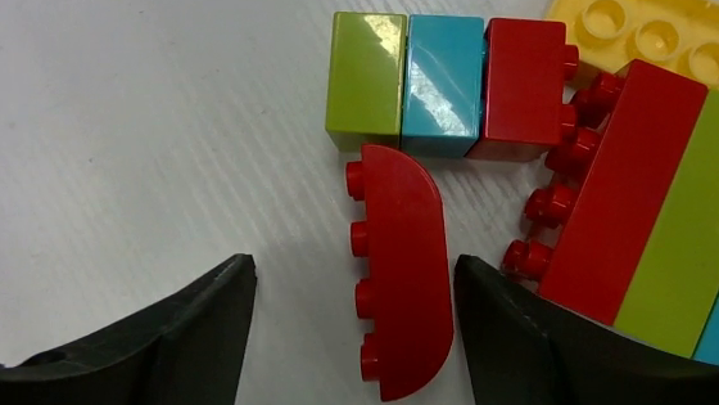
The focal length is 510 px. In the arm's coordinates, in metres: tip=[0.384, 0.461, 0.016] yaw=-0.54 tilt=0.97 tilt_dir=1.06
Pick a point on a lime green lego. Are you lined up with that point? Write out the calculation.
Lime green lego: at (363, 109)
Going straight down, the gripper lands at: (353, 265)
Error right in the image ≈ 0.005 m
Error up in the image ≈ 0.039 m
Image right, in the arm's axes = (cos(yaw), sin(yaw)) = (cos(-0.54), sin(-0.54)) = (0.858, -0.514)
Image up, in the arm's axes = (-sin(yaw), cos(yaw)) = (0.514, 0.858)
Move = error right * image right + error up * image up = 0.005 * (0.858, -0.514) + 0.039 * (0.514, 0.858) = (0.024, 0.031) m
Target = tip + move = (0.384, 0.461) + (0.024, 0.031) = (0.408, 0.492) m
Distance to move = sqrt(0.024^2 + 0.031^2) = 0.039 m
Lined up (within 0.02 m)? 0.039 >= 0.02, so no
